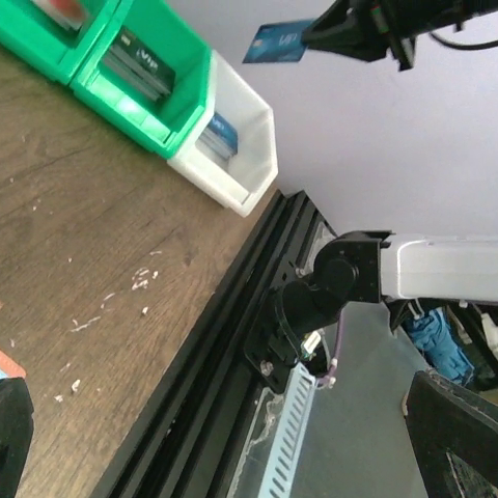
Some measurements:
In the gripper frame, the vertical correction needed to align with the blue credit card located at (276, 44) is 93mm up.
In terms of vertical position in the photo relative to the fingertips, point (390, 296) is further up.
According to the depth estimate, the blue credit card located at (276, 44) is 448mm from the camera.
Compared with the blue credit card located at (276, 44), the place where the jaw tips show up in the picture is lower.
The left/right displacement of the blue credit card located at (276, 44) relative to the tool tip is 65mm to the right.
